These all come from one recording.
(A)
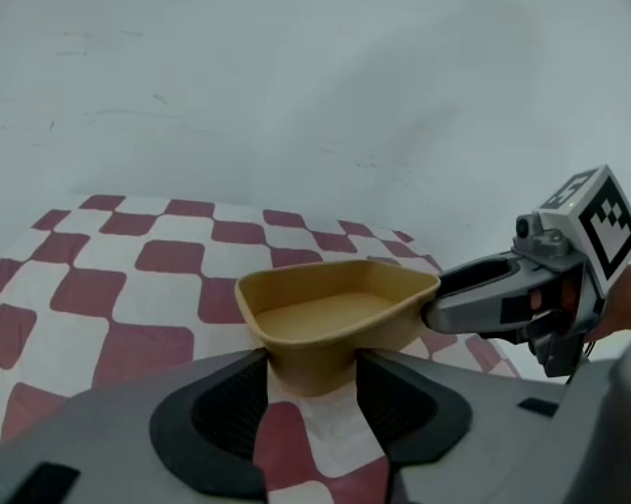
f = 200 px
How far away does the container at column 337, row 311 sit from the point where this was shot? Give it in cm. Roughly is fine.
about 16 centimetres

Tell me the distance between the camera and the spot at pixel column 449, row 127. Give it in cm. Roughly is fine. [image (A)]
about 41 centimetres

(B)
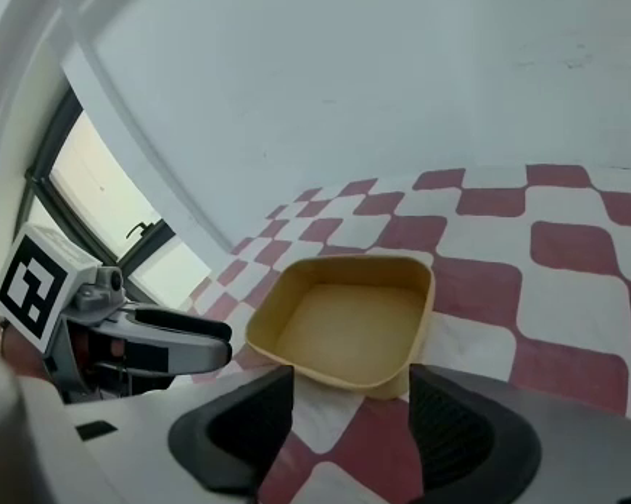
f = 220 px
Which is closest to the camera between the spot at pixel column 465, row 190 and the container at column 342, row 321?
the container at column 342, row 321

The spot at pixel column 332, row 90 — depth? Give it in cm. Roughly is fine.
about 53 centimetres

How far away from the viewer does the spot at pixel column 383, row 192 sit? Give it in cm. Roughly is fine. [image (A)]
about 57 centimetres

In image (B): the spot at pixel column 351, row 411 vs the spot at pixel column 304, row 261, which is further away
the spot at pixel column 304, row 261

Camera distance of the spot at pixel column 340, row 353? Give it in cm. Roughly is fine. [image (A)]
about 9 centimetres

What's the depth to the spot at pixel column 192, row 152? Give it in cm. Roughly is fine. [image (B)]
about 63 centimetres

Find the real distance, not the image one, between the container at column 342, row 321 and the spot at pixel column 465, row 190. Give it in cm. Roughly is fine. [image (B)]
about 25 centimetres

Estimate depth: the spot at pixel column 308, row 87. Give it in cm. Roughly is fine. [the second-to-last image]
about 53 centimetres

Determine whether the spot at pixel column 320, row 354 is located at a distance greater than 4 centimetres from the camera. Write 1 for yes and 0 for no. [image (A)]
1

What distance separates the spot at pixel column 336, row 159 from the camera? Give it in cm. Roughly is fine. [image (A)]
about 59 centimetres

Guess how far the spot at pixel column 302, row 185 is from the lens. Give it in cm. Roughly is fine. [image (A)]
about 68 centimetres

